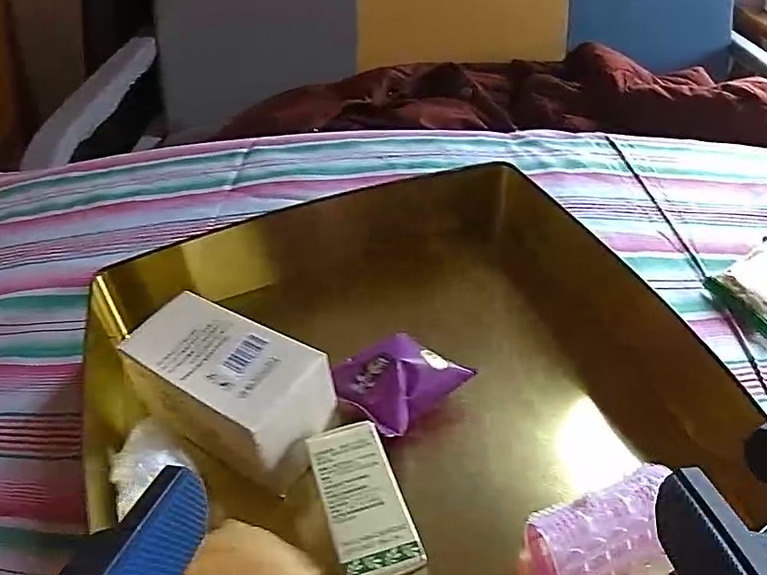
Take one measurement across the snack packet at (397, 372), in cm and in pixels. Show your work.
Physical size: about 4.2 cm
Endpoints: (374, 344), (428, 410)
Size in the image = sqrt((428 - 374)^2 + (410 - 344)^2) = 85 px
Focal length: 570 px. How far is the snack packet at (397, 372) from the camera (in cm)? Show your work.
Distance from the camera = focal length * physical size / size in the image = 570 * 4.2 / 85 = 28.2 cm
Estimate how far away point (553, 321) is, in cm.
33.3
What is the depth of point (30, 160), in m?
0.564
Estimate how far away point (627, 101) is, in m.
0.723
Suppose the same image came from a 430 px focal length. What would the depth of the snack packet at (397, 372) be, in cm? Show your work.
Distance from the camera = focal length * physical size / size in the image = 430 * 4.2 / 85 = 21.2 cm
